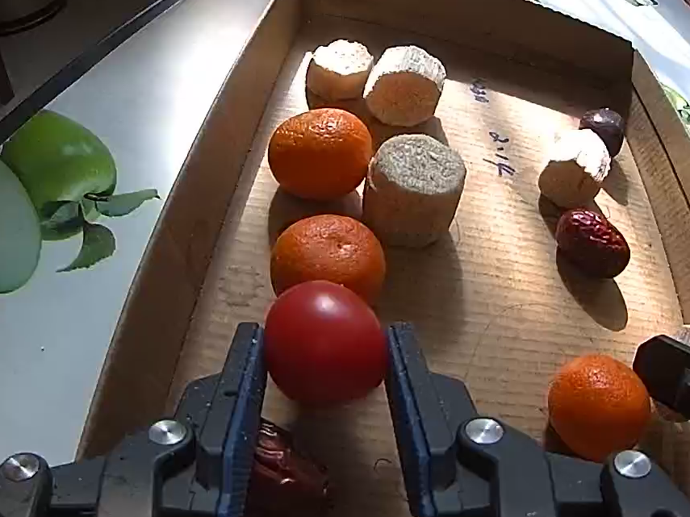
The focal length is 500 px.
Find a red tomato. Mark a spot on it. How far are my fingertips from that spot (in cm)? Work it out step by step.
Where the fingertips would meet: pixel (325, 336), depth ~ 13.1 cm
Red tomato: pixel (326, 343), depth ~ 10.6 cm
Ahead = object depth - fingertip depth = 10.6 - 13.1 = -2.5 cm
Right of the fingertips ~ 0.0 cm
Down from the fingertips ~ -0.5 cm
Distance = sqrt(ahead**2 + right**2 + down**2) = sqrt((-2.5)**2 + 0.0**2 + (-0.5)**2) = 2.5 cm
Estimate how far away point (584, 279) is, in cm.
17.2
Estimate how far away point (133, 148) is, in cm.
18.0
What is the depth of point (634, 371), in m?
0.126
